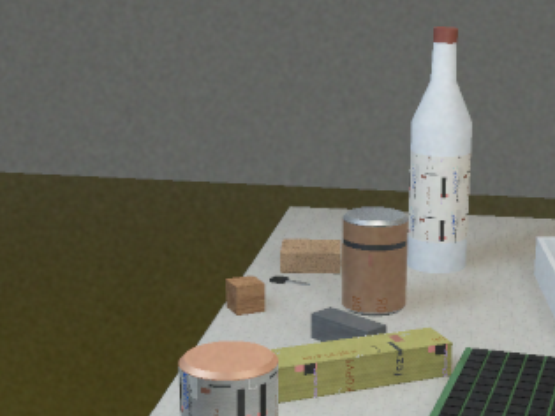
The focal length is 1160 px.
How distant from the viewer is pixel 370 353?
3.590 feet

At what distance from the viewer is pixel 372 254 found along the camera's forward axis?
1284mm

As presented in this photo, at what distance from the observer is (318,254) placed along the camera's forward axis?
1.457 m

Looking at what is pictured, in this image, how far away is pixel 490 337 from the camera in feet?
4.051

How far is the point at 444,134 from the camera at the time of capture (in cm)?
142.0

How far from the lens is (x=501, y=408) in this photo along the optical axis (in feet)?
3.318

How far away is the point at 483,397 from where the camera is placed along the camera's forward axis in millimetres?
1035

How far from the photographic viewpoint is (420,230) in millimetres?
1460
